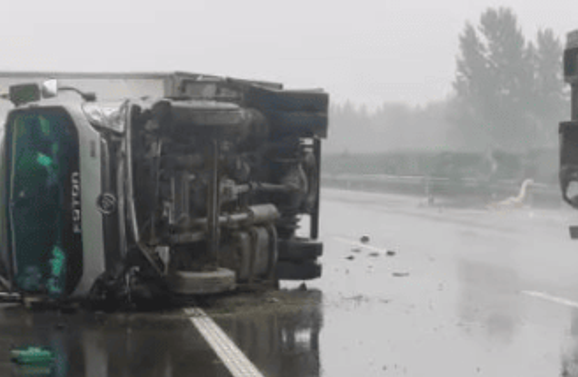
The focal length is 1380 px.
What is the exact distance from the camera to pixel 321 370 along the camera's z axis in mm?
10891

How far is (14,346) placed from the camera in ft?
40.4

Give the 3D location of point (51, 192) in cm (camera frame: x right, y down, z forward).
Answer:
(-247, 5, 1425)

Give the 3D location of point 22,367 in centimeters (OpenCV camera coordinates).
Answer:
(-215, 145, 1098)

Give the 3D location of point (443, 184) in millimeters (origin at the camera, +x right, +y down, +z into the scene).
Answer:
(6621, -188, 61127)

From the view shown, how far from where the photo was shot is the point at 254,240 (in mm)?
16927

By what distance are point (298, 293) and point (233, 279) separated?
6.60 feet

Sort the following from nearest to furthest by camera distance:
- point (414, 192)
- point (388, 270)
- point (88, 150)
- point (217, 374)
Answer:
point (217, 374) → point (88, 150) → point (388, 270) → point (414, 192)

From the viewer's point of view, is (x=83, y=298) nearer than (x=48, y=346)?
No

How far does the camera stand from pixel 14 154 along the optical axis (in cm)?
1434

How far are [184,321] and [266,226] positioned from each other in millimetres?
3395

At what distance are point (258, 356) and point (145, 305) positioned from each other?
4.17 m

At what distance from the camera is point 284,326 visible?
13.8 m

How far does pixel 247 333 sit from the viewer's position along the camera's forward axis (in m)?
13.2

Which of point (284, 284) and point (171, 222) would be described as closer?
point (171, 222)

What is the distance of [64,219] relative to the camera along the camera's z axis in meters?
14.3

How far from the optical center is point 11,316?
48.4 feet

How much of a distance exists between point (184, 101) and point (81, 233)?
213 cm

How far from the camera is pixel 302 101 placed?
18.5 m

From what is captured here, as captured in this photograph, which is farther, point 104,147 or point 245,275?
point 245,275

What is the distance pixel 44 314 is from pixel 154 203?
1756mm

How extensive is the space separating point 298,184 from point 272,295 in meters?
2.03

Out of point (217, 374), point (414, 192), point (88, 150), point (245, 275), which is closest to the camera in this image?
point (217, 374)
